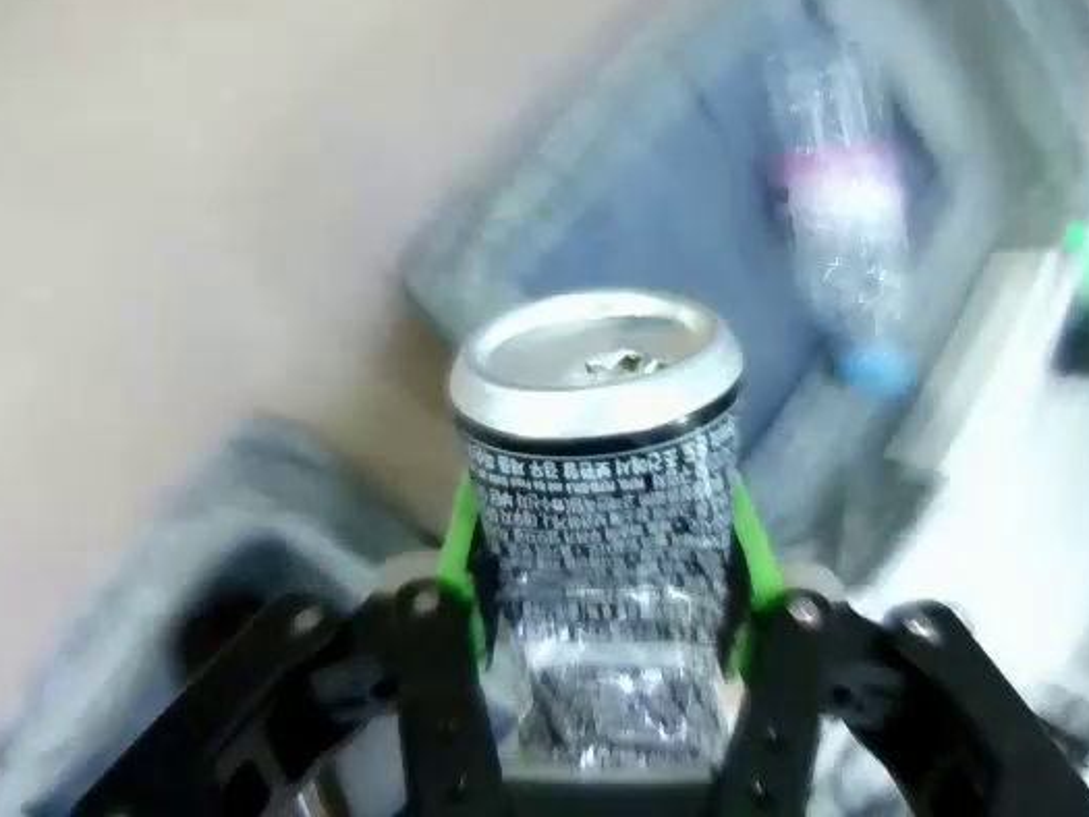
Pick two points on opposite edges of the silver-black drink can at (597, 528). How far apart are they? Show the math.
Real size ≈ 4.1 cm
Edge pixels: (482, 528), (731, 528)
Apparent size = 731 − 482 = 249 px
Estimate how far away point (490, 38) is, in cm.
31.1
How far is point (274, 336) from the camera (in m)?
0.29
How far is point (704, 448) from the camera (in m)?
0.11
